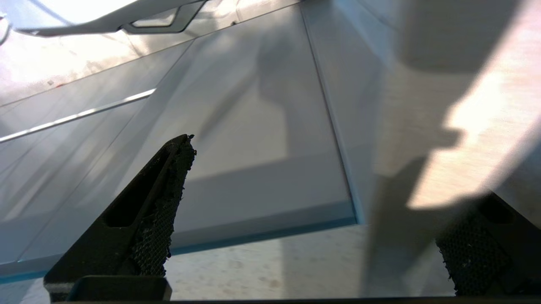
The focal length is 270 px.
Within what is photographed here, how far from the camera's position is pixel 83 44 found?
0.81m

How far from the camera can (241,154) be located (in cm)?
27.6
